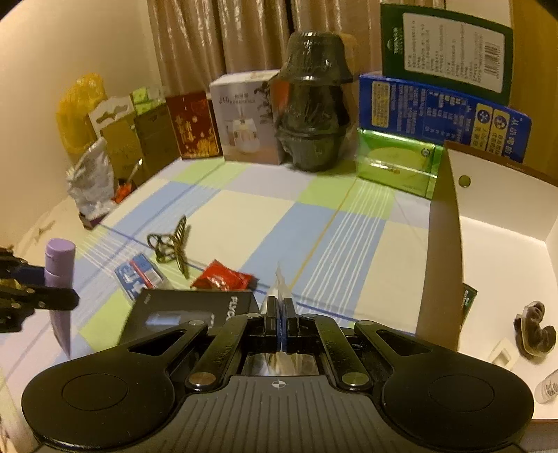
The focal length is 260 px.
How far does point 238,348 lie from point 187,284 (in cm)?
26.5

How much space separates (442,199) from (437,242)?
54 mm

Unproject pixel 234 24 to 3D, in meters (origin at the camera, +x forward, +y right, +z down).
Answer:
(1.108, -0.249, -1.253)

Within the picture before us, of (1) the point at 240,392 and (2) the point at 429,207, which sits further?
(2) the point at 429,207

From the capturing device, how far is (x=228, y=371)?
0.061 meters

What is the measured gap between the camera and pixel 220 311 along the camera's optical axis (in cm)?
22.9

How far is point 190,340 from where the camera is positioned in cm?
7.4

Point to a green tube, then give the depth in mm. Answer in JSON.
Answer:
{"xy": [467, 300], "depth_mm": 231}

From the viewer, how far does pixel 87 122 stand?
3.509ft

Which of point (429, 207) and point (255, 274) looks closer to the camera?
point (255, 274)

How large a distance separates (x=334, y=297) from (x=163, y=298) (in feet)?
0.597

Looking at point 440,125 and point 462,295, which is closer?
point 462,295

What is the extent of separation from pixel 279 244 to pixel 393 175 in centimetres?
23.2

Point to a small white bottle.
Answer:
(551,383)

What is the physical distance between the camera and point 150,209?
1.499 feet

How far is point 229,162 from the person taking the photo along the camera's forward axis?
557 millimetres

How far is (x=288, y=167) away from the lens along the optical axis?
1.675 ft

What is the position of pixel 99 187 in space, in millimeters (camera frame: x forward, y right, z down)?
(989, -823, -248)

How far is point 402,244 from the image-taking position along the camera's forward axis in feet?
1.062
